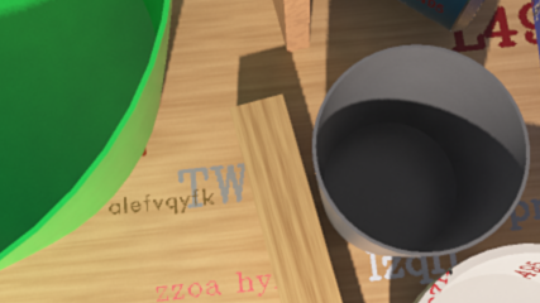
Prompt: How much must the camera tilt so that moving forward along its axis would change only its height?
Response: Approximately 13°

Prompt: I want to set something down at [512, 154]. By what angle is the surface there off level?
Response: Approximately 87°

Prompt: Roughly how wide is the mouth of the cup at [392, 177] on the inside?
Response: Approximately 6.6 centimetres

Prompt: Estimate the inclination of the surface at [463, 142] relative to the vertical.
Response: Approximately 4°

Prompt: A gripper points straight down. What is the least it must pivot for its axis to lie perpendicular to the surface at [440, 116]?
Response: Approximately 86°

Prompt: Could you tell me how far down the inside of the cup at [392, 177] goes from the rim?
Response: Approximately 7.3 centimetres

